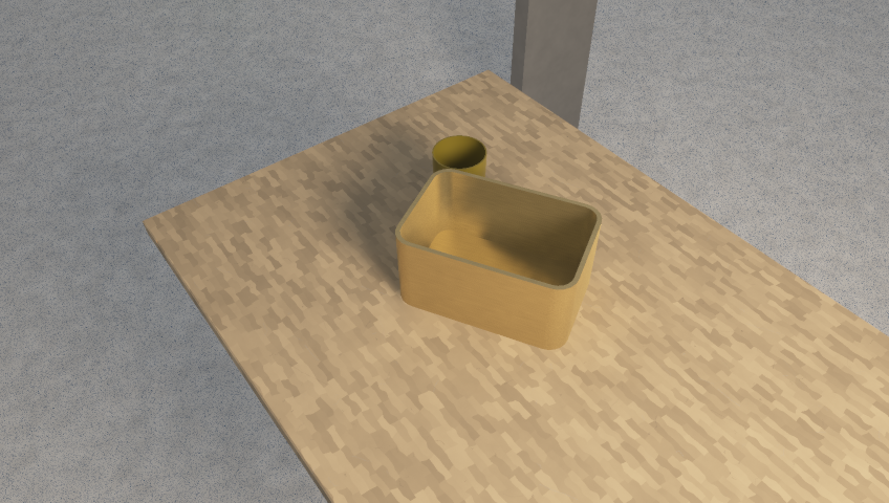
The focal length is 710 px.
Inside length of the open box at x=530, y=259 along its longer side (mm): 220
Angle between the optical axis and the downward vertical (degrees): 44
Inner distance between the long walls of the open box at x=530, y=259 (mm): 142
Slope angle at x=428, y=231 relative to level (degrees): 90
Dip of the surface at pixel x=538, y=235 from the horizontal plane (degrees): 90
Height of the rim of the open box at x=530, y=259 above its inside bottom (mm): 109
